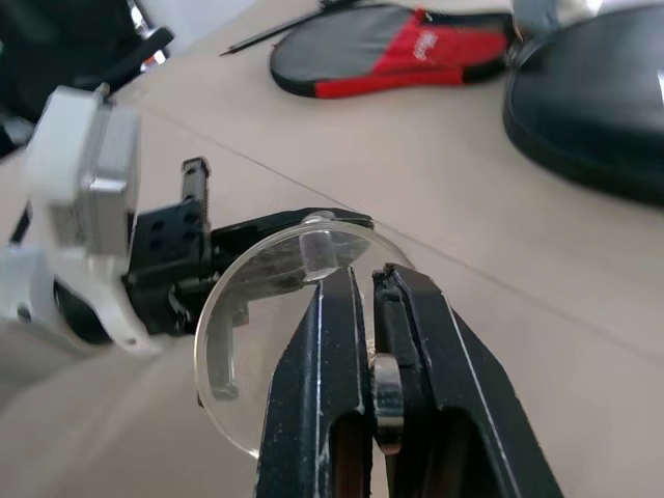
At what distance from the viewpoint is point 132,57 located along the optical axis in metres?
0.825

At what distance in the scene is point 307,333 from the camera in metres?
0.069

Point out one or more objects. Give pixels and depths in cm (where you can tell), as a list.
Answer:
- glass mug [280, 332]
- spoon [387, 410]: 5.8 cm

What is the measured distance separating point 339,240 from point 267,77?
404mm

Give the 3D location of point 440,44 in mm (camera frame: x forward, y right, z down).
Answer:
(399, 112, -200)

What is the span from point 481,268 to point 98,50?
0.994 meters

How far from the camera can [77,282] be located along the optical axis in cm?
16.6

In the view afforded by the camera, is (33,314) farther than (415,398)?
Yes

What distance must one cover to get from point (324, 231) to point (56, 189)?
0.283 feet

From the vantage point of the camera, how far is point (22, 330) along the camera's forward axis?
19.2cm

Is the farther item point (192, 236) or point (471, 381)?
point (192, 236)

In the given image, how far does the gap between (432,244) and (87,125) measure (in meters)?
0.193

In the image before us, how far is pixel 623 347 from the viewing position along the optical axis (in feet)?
0.626

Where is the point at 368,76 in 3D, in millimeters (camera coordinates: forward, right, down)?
(402, 42, -169)

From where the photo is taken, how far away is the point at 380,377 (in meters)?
0.060

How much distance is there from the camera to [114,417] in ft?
0.708

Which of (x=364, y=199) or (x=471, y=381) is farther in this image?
(x=364, y=199)

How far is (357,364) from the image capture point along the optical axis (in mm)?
62
